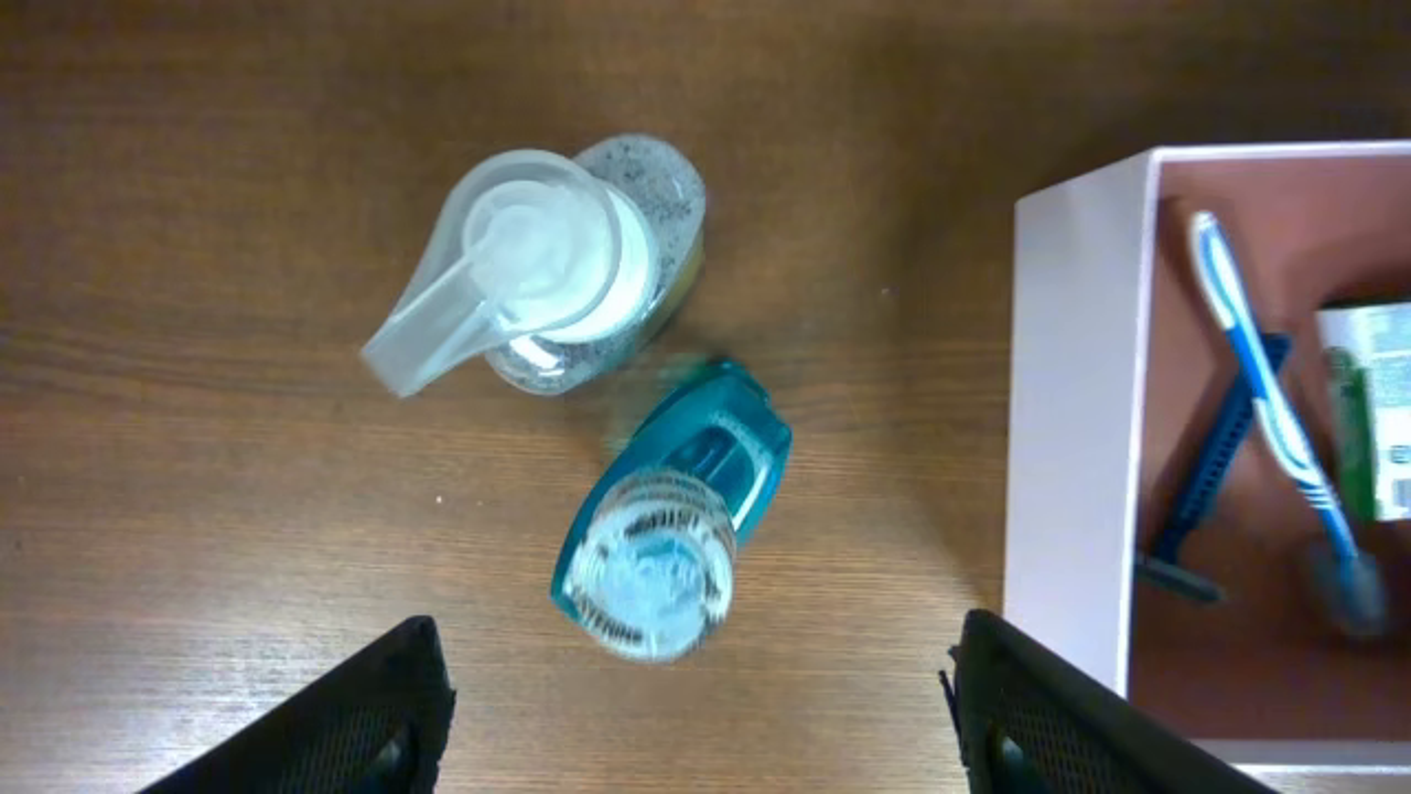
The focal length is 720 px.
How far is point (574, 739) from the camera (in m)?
0.326
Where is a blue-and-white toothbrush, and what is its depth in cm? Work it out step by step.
Pixel: (1345, 572)
Edge pixels: (1188, 238), (1373, 636)
Size in pixels = sqrt((1373 - 1188)^2 + (636 - 238)^2) = 439 px
Actual size: about 17.9 cm
Depth = focal length * actual size / size in pixels = 720 * 17.9 / 439 = 29.4 cm
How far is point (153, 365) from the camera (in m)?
0.313
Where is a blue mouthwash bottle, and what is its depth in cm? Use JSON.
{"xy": [673, 508], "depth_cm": 13.7}
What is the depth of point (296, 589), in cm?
32.1
